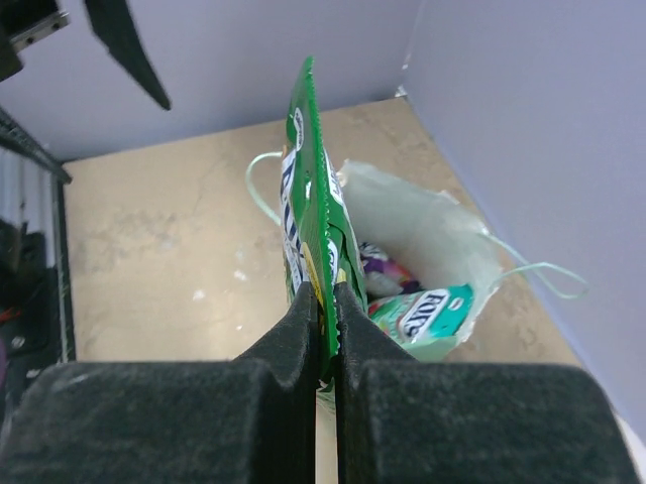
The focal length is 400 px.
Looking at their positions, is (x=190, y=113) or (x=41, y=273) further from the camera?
(x=190, y=113)

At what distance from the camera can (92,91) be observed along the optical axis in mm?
671

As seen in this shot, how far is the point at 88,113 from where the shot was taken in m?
0.702

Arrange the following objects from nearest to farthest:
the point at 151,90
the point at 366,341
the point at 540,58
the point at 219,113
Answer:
the point at 366,341 < the point at 151,90 < the point at 540,58 < the point at 219,113

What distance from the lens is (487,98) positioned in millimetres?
680

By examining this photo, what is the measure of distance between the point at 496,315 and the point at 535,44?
1.351 feet

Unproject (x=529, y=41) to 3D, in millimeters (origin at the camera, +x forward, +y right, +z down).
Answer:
(575, 293, -302)

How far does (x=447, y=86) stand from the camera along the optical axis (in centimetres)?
77.0

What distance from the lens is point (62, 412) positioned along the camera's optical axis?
0.032 meters

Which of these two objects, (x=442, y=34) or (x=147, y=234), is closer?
(x=147, y=234)

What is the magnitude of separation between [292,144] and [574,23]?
20.67 inches

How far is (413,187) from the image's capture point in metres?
0.435

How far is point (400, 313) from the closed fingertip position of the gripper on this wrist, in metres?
0.308

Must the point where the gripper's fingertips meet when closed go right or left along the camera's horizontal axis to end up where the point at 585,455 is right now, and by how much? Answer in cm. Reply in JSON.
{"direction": "right", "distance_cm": 2.1}

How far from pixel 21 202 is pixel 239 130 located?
0.404m

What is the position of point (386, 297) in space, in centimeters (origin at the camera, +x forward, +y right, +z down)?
(50.8, 7.2, 6.5)

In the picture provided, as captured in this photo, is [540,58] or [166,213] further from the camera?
[166,213]

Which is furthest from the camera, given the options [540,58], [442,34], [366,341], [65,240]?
[442,34]

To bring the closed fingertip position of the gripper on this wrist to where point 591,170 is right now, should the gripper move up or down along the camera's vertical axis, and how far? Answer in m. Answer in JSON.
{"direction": "up", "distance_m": 0.120}

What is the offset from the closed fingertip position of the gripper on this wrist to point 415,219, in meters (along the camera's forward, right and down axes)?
(0.320, 0.103, -0.049)

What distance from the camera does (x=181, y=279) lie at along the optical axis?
62.8 cm

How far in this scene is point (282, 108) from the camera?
2.812ft

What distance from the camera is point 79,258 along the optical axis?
0.632m

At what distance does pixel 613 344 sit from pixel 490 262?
319 millimetres

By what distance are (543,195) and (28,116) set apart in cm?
86.4

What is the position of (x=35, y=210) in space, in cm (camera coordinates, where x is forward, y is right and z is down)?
(66.6, -50.0, -6.3)

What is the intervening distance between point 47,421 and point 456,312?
17.20 inches
